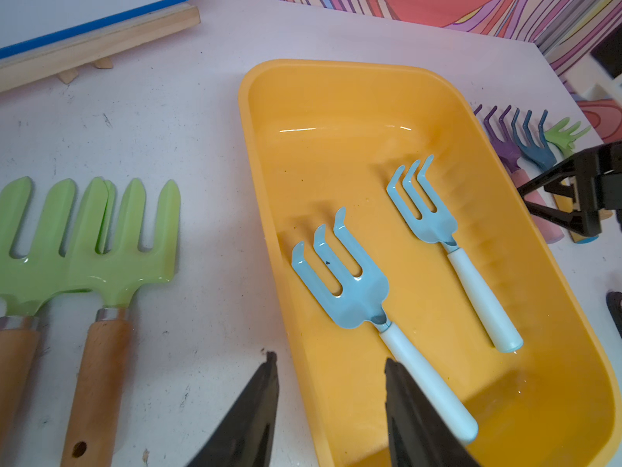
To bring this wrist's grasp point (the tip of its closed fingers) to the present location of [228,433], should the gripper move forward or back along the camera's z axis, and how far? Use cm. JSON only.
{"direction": "back", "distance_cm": 3.0}

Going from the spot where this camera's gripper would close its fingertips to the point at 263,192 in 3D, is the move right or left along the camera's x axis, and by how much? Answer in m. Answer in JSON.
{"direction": "left", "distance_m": 0.039}

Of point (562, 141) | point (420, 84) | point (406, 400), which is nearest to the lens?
point (406, 400)

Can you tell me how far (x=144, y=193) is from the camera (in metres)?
0.235

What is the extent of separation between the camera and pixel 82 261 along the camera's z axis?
0.201m

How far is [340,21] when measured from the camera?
1.340 feet

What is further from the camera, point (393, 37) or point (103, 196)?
point (393, 37)

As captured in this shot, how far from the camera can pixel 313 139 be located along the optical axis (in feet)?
0.968

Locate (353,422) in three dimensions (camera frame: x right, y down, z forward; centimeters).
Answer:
(3.4, 13.9, 20.4)

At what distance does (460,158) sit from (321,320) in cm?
23.9

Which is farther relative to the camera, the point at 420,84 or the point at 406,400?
the point at 420,84

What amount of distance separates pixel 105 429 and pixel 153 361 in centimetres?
4.0

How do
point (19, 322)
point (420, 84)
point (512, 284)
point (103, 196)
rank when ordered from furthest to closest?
point (420, 84), point (512, 284), point (103, 196), point (19, 322)

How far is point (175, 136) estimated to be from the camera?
0.859 feet

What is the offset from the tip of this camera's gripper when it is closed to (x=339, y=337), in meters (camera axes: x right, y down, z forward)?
(0.019, 0.035, 0.130)

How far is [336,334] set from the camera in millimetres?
226

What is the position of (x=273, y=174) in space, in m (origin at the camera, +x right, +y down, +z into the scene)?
(-0.037, -0.056, 0.268)

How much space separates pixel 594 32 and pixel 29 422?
3.296ft

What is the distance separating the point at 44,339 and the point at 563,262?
536 millimetres

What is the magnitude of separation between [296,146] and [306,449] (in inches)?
10.03

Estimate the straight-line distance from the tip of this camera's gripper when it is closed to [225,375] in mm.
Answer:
136

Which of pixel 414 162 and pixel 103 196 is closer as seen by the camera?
pixel 103 196

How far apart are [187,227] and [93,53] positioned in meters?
0.163

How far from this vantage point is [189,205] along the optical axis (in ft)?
0.791

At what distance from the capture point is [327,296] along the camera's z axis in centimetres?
23.4

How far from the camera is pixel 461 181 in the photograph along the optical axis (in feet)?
0.976

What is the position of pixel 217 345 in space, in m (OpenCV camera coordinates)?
(-0.071, 0.080, 0.207)
